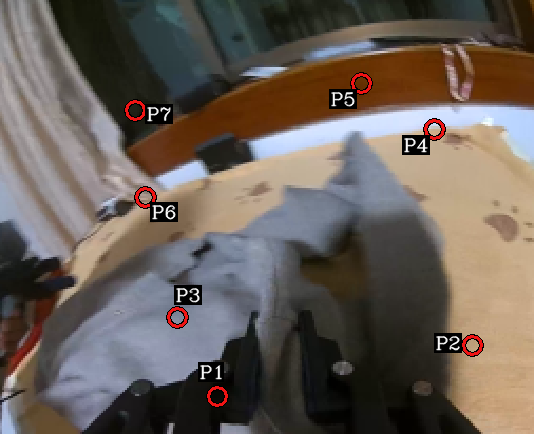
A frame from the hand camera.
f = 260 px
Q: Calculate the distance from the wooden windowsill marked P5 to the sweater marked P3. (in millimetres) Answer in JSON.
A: {"estimate_mm": 446}
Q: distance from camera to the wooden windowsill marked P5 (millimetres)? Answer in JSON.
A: {"estimate_mm": 392}
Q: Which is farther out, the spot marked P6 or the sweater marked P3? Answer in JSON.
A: {"estimate": "spot marked P6"}
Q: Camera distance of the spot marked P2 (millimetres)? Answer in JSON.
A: {"estimate_mm": 112}
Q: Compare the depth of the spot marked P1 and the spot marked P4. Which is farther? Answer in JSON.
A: {"estimate": "spot marked P4"}
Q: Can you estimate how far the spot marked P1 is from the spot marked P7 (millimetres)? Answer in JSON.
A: {"estimate_mm": 950}
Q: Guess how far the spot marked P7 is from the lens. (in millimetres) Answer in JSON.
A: {"estimate_mm": 775}
